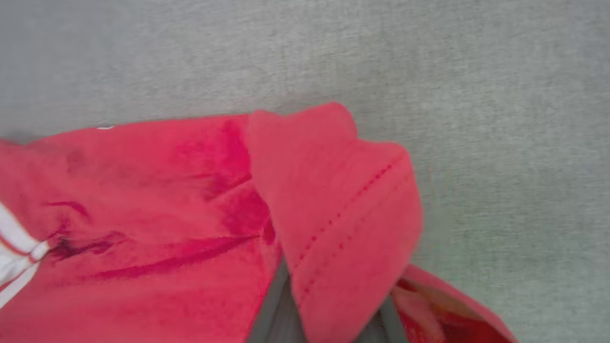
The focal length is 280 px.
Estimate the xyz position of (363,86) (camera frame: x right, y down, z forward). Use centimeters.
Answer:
(3.4, -4.9, 15.8)

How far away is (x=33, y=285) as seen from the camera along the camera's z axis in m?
0.194

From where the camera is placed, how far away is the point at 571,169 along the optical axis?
5.10 inches

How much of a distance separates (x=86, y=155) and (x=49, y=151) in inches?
1.11

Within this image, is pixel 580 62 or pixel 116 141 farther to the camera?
pixel 116 141

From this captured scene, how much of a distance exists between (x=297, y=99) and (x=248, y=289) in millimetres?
110

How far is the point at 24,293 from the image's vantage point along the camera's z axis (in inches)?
7.73

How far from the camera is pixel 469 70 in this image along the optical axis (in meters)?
0.145

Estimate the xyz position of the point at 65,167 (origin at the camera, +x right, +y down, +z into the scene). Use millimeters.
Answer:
(-147, -3, 176)

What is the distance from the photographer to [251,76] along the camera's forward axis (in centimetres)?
17.7

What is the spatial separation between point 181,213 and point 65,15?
226 mm

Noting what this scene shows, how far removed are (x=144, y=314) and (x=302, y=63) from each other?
17.8 cm

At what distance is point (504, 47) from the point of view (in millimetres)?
141

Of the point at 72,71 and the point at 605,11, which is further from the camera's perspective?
the point at 72,71

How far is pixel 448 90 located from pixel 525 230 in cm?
8.1

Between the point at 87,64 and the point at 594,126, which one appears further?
the point at 87,64

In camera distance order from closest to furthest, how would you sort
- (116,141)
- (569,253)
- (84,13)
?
(569,253)
(116,141)
(84,13)

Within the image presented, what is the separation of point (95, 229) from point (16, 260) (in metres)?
0.072

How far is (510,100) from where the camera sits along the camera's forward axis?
13.9 centimetres

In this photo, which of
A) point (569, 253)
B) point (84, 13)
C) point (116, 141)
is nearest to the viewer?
point (569, 253)

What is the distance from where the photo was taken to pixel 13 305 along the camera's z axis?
0.199 meters

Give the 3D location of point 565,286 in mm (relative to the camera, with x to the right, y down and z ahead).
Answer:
(125, 56, 127)

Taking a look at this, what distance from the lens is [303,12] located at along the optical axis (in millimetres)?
171
